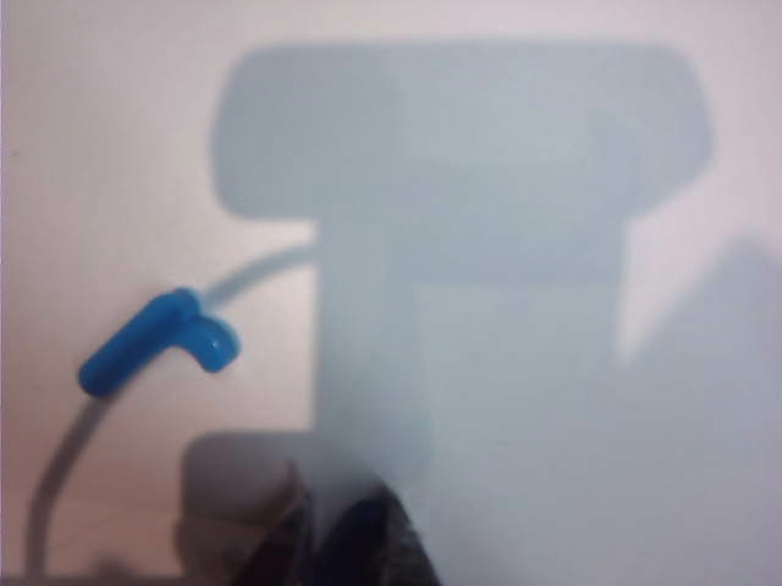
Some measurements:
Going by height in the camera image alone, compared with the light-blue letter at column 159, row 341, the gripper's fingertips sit lower.
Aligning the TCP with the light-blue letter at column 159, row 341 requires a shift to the left.
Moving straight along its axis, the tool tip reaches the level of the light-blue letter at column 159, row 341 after 0.012 m.
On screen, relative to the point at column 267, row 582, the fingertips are higher.
